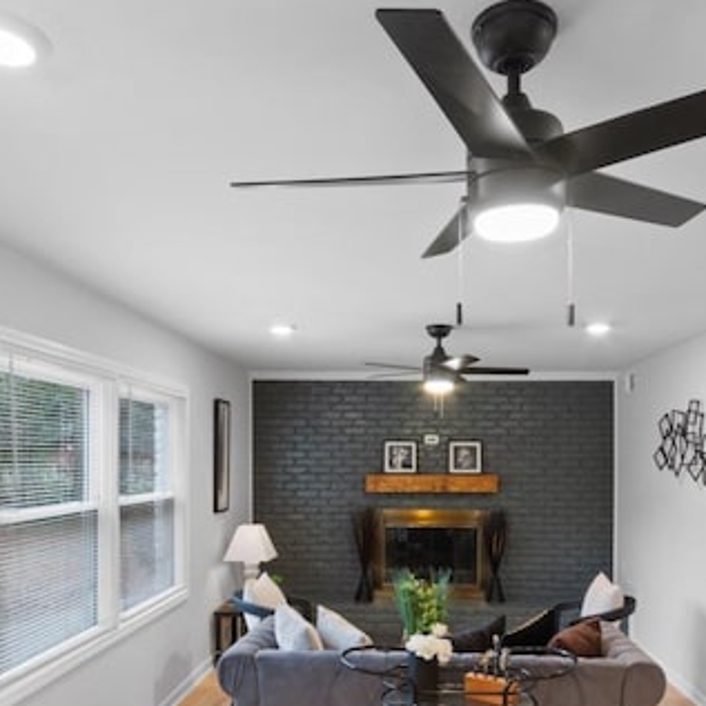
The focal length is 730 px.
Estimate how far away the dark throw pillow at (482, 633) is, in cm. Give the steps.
Edge pixels: (453, 649), (506, 626)
Actual size ≈ 28.1 cm
Size in the image = √((506 - 453)² + (649 - 626)²) = 58 px
Depth = focal length · actual size / size in the image = 730 · 28.1 / 58 = 353.7 cm
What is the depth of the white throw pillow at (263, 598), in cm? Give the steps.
Edge pixels: (245, 619), (283, 592)
Actual size ≈ 30.2 cm
Size in the image = √((283 - 245)² + (619 - 592)²) = 47 px
Depth = focal length · actual size / size in the image = 730 · 30.2 / 47 = 469.1 cm
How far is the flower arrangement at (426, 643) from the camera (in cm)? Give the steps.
Edge pixels: (404, 644), (452, 644)
Actual size ≈ 19.1 cm
Size in the image = 452 - 404 = 48 px
Depth = focal length · actual size / size in the image = 730 · 19.1 / 48 = 290.5 cm
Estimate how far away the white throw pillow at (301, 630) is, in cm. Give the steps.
Edge pixels: (275, 638), (321, 638)
Actual size ≈ 21.7 cm
Size in the image = 321 - 275 = 46 px
Depth = focal length · actual size / size in the image = 730 · 21.7 / 46 = 344.4 cm
